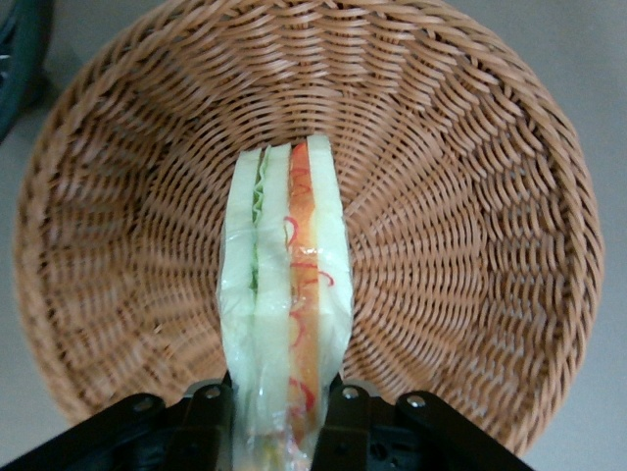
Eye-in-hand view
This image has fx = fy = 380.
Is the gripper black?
Yes, it's black.
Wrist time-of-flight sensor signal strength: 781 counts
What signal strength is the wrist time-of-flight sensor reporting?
781 counts
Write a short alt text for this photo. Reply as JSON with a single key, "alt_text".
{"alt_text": "A black robot gripper holding a wrapped sandwich over a round brown wicker basket"}
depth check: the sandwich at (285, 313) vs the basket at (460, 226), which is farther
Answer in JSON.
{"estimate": "basket"}
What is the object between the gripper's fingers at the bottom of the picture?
A wrapped sandwich
